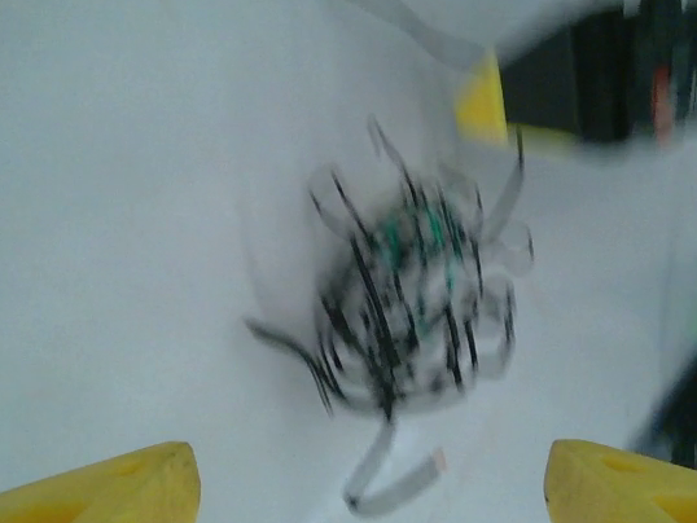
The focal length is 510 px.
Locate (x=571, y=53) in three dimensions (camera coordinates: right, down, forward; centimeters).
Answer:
(9.7, -9.1, 22.0)

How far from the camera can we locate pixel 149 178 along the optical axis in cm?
22.7

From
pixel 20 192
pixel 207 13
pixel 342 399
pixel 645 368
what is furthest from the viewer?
pixel 645 368

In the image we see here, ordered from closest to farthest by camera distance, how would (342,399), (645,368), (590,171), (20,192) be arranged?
(20,192), (342,399), (645,368), (590,171)

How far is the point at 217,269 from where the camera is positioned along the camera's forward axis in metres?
0.231

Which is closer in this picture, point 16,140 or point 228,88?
point 16,140

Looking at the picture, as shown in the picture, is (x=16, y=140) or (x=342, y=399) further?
(x=342, y=399)

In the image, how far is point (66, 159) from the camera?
0.213 meters

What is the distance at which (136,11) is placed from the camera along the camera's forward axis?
0.245 m

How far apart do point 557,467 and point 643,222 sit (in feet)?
1.262

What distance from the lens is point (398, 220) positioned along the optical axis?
28.6cm

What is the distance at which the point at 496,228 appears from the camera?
322 mm

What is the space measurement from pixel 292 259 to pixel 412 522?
14.1 cm

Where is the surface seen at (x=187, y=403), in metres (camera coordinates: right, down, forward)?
(-0.067, 0.059, 0.210)

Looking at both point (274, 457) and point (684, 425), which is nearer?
point (274, 457)

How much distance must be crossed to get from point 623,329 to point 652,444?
82 millimetres

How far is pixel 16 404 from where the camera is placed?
0.183m

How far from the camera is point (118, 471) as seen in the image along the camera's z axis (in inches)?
3.15

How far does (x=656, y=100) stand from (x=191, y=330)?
0.213m

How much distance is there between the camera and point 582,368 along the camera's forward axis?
32.8 cm

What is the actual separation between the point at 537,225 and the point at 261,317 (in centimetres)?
20.5

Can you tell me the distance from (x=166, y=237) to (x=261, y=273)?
45mm

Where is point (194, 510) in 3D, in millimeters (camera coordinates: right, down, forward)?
(-29, 47, 94)
